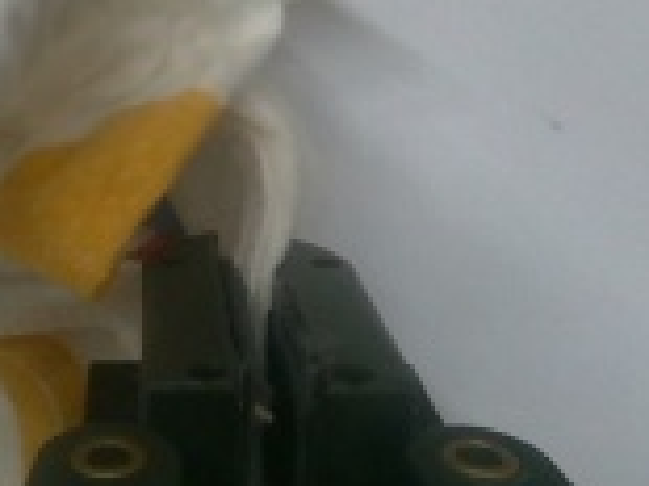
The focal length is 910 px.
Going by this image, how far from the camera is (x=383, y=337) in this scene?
0.09 metres

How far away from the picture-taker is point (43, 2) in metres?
0.07

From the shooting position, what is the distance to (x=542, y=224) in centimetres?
14.8

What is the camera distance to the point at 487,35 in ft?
0.54

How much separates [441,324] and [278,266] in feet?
0.14

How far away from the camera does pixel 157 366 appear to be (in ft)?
0.25

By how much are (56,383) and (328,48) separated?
8.7 cm

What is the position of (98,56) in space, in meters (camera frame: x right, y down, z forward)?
(-0.019, -0.015, 0.073)

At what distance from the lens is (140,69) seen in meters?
0.08

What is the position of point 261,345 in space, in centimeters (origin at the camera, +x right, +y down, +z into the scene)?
(-0.7, 1.0, 9.2)

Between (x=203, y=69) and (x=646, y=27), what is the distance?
119 mm

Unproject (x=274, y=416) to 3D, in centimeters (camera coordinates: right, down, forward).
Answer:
(-0.5, 1.6, 8.5)

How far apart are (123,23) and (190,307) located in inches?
1.08

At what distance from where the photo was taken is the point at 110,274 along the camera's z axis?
0.08m

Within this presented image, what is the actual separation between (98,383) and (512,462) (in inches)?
1.46

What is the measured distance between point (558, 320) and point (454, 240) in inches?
0.73

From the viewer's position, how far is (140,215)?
7.6 centimetres

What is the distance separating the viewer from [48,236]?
0.242 ft
